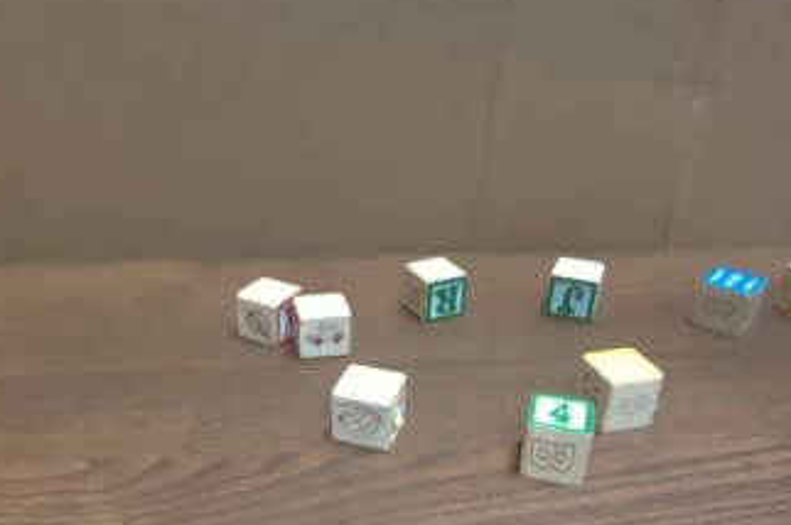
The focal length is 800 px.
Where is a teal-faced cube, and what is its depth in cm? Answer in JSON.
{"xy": [436, 280], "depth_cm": 50.5}
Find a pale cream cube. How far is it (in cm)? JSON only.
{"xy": [369, 388], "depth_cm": 39.5}
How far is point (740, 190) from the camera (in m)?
0.603
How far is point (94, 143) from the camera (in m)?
0.593
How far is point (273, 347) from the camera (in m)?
0.495
